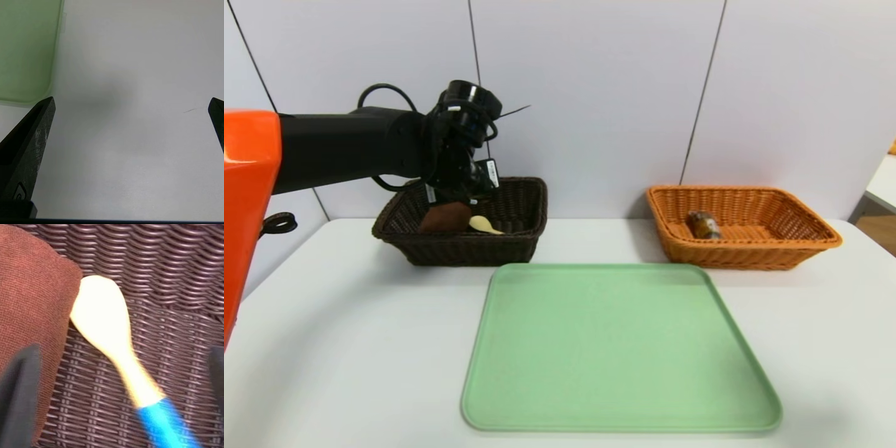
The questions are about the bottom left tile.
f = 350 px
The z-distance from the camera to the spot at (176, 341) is 27.2 cm.
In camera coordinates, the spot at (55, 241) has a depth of 24.4 cm.
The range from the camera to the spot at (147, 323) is 27.3 cm.
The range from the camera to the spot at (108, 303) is 25.6 cm.
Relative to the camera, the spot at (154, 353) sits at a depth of 26.7 cm.
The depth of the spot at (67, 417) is 24.5 cm.
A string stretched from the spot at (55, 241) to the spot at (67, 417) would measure 12.3 cm.
